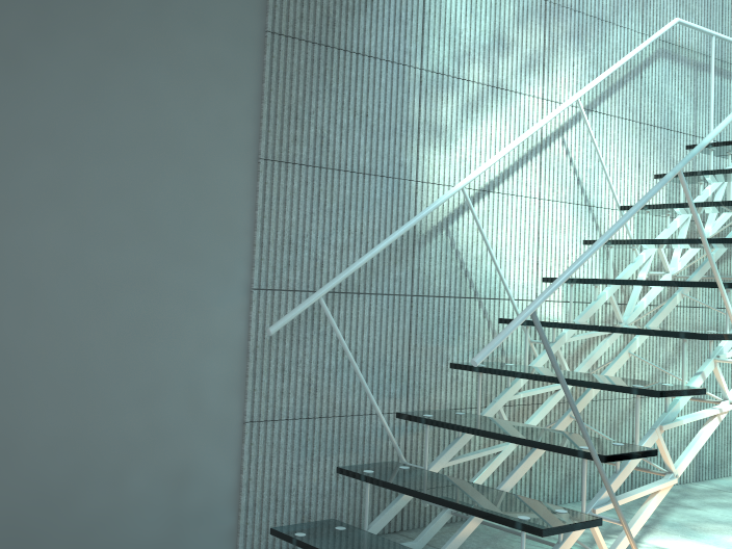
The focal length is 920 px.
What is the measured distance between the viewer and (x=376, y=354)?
3.14 m

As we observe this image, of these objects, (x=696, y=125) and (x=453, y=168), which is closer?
(x=453, y=168)

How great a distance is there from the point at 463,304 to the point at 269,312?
32.9 inches

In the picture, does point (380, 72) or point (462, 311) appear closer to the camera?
point (380, 72)

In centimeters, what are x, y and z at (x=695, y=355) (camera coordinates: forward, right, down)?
(435, 154, 37)

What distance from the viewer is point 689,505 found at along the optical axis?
12.6 ft

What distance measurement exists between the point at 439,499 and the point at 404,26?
1625 millimetres

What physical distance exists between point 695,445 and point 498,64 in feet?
5.11

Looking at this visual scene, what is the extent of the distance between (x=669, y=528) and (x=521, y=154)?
149 cm

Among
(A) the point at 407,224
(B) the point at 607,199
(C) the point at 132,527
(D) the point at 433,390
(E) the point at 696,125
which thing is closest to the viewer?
(C) the point at 132,527

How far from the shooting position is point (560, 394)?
341 cm

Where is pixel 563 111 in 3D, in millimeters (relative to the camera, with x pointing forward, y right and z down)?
(3747, 808, -667)

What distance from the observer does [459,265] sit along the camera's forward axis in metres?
3.38

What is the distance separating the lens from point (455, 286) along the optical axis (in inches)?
133

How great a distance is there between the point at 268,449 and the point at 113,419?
52 centimetres

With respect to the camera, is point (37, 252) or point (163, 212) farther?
point (163, 212)

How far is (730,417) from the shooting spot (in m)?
4.55

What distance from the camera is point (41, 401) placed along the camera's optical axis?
2.45 metres

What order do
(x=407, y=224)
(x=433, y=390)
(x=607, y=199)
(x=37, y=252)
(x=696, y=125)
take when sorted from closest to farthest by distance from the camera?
(x=37, y=252) < (x=407, y=224) < (x=433, y=390) < (x=607, y=199) < (x=696, y=125)

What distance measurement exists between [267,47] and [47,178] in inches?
32.1

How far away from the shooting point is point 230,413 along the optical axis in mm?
2811

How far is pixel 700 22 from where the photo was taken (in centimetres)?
436

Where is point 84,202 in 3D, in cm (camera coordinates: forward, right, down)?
(251, -77, -20)
